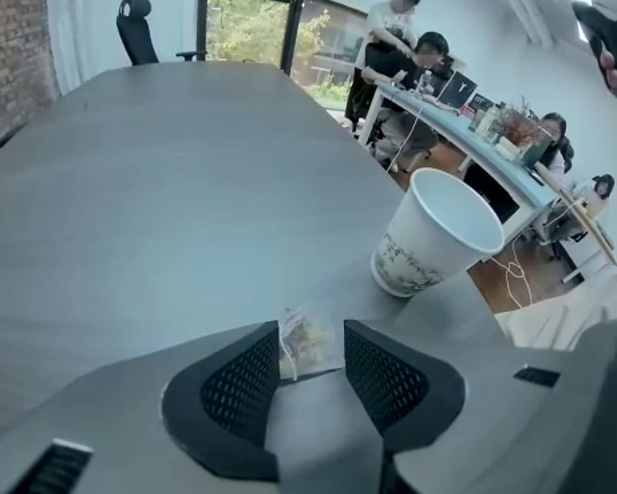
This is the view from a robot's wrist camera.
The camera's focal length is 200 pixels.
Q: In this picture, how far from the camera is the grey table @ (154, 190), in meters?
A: Roughly 0.172 m.
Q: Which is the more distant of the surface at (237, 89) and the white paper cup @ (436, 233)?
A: The surface at (237, 89).
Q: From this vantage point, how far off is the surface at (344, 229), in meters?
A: Roughly 0.195 m.
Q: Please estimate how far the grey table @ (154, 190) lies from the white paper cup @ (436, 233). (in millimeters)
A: Roughly 243 mm.
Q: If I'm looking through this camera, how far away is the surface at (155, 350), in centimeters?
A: Roughly 10.4 cm.
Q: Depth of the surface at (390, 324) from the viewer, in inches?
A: Roughly 5.9 in.
